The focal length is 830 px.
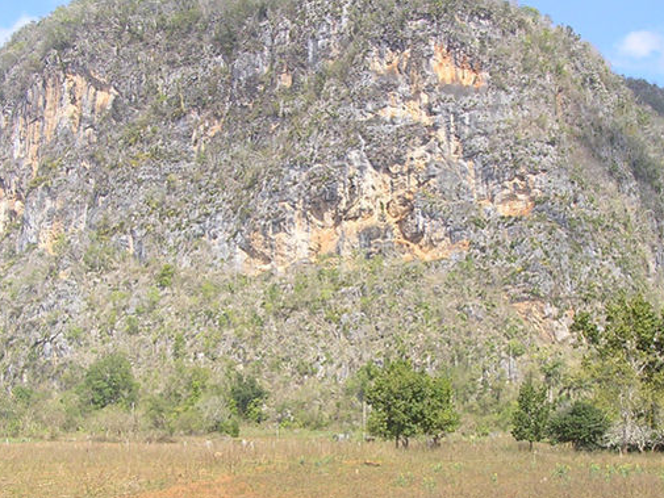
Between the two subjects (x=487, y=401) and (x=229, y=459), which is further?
(x=487, y=401)

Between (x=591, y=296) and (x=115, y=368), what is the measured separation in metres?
36.6

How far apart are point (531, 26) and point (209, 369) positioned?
45.2 m

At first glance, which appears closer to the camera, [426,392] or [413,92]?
[426,392]

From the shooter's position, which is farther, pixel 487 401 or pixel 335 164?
pixel 335 164

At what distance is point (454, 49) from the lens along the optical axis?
73583 millimetres

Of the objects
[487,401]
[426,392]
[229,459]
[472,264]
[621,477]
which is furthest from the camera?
[472,264]

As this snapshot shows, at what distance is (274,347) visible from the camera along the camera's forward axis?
64630 mm

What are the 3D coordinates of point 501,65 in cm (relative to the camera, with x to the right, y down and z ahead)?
(1508, -1633, 7406)

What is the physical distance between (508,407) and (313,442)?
15904mm

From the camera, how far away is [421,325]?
61.8 m

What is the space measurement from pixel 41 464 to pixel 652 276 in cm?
5475

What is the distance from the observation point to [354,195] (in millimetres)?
70147

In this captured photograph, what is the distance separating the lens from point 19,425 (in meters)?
59.0

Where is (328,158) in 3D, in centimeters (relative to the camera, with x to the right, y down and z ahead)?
(-33, -778, 7166)

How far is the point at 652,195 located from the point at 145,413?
52421 mm

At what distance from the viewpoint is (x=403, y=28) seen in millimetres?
75035

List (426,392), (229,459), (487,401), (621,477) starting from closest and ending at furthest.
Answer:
(621,477), (229,459), (426,392), (487,401)

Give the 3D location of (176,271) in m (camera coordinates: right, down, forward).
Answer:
(-13.67, 1.99, 73.24)

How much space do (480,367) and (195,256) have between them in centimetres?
2823

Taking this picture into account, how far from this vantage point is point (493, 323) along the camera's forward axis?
201ft

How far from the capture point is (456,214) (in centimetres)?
6794

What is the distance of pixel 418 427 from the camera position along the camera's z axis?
37574mm
